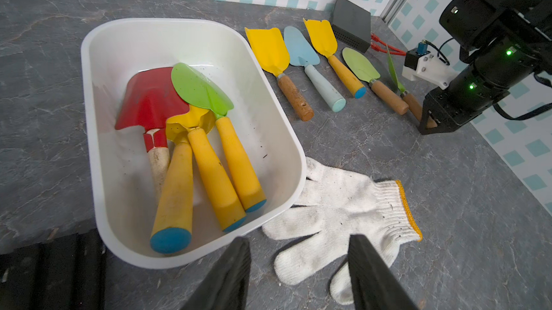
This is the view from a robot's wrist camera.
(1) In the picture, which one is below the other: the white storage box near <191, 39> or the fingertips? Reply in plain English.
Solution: The fingertips appear below the white storage box near <191, 39> in the picture.
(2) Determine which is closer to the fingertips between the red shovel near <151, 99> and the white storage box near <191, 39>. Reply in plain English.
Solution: closer: the red shovel
